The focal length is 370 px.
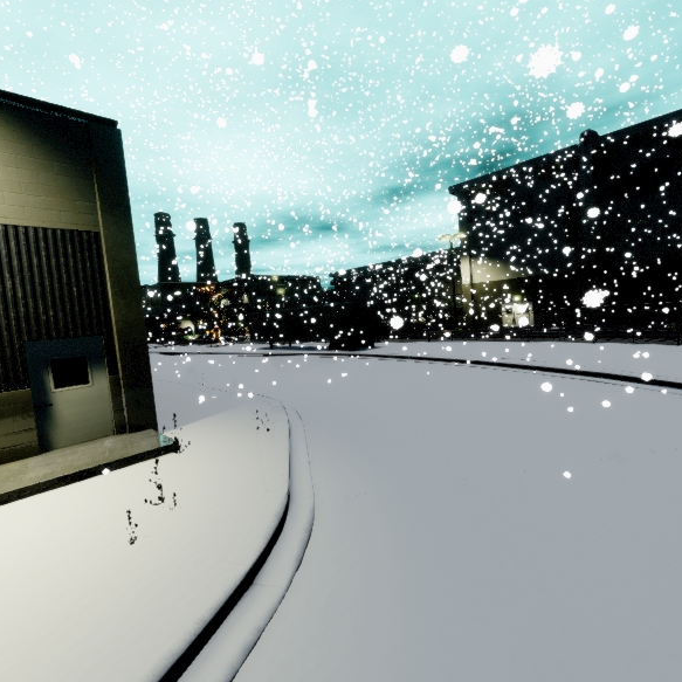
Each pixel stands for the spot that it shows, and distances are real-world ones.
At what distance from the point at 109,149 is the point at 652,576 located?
12364 millimetres

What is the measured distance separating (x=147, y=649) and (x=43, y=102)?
10501 millimetres

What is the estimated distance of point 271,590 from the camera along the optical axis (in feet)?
13.1

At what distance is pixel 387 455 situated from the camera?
7711 millimetres

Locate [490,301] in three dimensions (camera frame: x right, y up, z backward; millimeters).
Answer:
(16006, 4203, -40635)

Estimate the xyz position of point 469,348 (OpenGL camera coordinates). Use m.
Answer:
(7.93, -0.47, -23.36)

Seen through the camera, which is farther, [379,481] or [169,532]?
[379,481]

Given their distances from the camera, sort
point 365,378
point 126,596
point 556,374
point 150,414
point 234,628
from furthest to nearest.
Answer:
point 365,378 > point 556,374 > point 150,414 > point 126,596 > point 234,628

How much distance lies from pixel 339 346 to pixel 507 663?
25617mm

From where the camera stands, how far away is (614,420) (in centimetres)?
882

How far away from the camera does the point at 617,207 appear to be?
32434 mm

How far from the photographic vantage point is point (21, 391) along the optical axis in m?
7.84

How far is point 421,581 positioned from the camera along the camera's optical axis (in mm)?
4068

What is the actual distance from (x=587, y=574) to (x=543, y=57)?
472 centimetres

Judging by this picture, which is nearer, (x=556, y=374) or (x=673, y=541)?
(x=673, y=541)

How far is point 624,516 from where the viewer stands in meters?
5.03

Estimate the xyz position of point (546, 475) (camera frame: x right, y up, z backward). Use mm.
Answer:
(3437, -2260, -6331)

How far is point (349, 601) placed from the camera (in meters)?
3.85

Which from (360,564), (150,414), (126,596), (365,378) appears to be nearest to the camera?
(126,596)

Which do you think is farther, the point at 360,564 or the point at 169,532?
the point at 169,532

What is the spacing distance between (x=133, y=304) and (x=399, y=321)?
836 cm

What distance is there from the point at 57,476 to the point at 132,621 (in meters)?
4.60

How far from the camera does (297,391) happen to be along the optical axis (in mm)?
15377
